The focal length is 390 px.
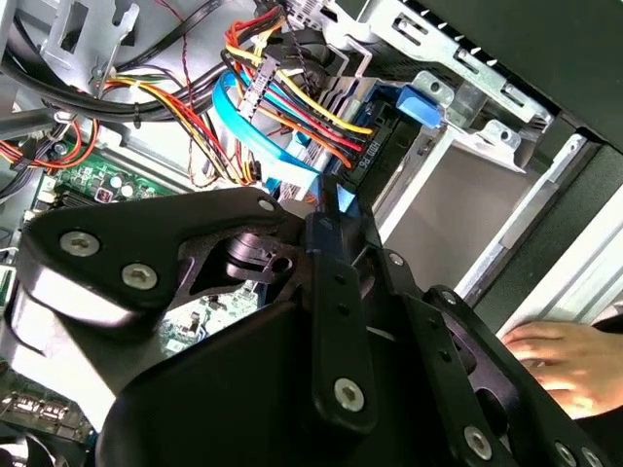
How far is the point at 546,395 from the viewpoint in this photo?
0.09 m

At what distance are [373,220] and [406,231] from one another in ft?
0.49

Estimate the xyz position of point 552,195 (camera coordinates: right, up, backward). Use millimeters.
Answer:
(98, 15, -154)

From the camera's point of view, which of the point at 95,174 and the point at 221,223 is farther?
the point at 95,174

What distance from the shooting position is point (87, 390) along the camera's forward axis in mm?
64

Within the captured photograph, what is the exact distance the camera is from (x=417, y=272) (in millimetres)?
246

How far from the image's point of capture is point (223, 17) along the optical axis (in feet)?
0.87

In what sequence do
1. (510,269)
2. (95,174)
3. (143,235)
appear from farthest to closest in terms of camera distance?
(95,174) → (510,269) → (143,235)

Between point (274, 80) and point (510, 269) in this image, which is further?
point (510, 269)

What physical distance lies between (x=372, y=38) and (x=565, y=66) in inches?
2.97

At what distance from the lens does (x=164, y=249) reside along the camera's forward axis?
7.6 cm

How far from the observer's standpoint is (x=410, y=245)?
27.1cm

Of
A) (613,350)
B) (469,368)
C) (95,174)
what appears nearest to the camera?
(469,368)

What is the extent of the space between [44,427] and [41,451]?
0.04m

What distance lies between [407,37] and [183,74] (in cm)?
19.8

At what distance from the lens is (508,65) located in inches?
5.13

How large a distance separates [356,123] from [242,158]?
4.24 inches

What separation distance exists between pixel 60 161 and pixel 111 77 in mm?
72

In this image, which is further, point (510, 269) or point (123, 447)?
point (510, 269)

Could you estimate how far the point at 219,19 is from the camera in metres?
0.27

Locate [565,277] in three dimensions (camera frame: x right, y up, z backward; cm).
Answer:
(25.5, -4.6, -38.1)

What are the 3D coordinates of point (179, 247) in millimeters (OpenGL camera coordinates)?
(-27, -3, -80)

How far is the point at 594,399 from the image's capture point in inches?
14.04
